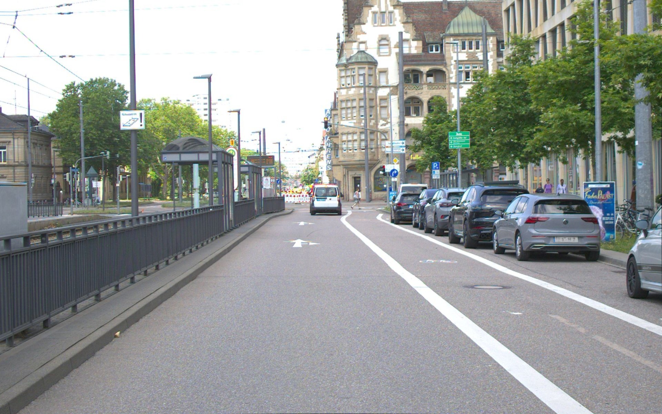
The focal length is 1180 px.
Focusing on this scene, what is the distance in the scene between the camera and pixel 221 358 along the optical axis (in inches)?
424

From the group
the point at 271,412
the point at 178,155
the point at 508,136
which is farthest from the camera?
the point at 508,136

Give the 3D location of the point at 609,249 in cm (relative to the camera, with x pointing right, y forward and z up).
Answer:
(593, 2494, -98)

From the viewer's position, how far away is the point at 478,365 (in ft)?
34.2

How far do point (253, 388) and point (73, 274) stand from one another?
3912 mm

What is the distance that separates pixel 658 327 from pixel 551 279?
7182 millimetres

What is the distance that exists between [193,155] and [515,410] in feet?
93.2

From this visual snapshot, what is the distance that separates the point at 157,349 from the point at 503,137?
40395mm

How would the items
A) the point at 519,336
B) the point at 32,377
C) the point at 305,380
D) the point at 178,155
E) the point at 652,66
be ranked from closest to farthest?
the point at 32,377 → the point at 305,380 → the point at 519,336 → the point at 652,66 → the point at 178,155

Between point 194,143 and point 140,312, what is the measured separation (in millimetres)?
24101

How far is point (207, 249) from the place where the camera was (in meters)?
27.4

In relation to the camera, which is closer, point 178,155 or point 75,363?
point 75,363

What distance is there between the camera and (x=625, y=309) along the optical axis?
15.3 metres

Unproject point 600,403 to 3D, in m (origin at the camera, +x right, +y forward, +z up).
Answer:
(1.97, 8.57, -1.45)

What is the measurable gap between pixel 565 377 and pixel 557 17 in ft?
228

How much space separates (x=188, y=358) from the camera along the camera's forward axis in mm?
10780

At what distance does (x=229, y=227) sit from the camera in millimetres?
33700

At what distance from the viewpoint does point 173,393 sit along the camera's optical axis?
29.2 ft

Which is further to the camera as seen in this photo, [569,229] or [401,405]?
[569,229]

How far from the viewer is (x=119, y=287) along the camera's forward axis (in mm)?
15335

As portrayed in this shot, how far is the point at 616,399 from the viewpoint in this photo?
8.78 m

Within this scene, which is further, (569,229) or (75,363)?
(569,229)

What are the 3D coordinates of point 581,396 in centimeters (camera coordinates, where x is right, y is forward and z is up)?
(192, 897, -146)
